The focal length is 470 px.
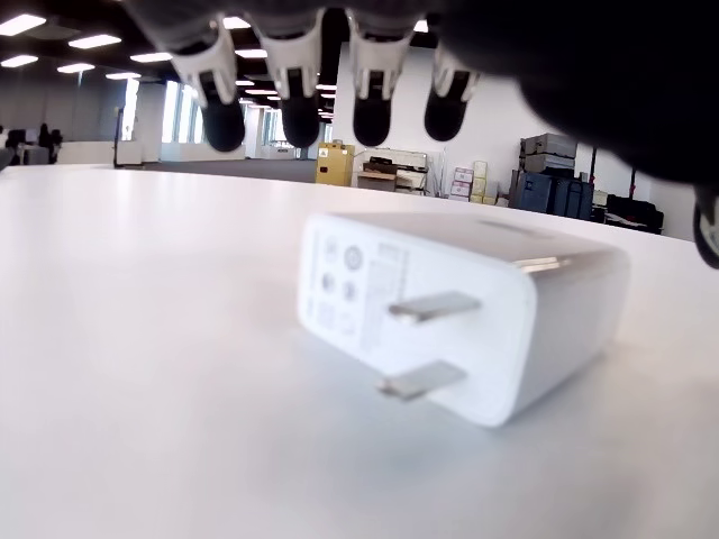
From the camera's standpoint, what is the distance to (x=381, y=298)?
0.089 m

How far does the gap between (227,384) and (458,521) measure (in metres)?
0.051

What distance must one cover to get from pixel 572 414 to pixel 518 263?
0.118 feet

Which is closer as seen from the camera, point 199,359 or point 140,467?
point 140,467

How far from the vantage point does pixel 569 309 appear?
0.078 m

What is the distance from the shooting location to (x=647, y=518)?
5.0 cm

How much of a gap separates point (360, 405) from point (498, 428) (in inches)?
0.99

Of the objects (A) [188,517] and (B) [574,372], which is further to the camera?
(B) [574,372]

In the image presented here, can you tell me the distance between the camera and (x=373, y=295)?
9.1 cm

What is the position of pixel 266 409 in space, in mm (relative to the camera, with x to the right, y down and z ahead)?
(-16, 24, 79)

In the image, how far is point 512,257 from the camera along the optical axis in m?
0.072

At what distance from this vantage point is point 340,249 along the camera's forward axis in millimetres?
97

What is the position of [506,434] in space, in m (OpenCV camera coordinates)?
(0.026, 0.028, 0.074)

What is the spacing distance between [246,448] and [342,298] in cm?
4.1

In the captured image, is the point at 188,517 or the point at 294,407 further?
the point at 294,407

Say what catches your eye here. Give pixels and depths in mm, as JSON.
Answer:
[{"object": "charger", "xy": [455, 308], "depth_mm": 69}]

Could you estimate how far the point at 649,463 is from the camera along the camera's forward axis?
6.3 cm

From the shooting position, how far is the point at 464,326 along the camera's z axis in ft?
0.245
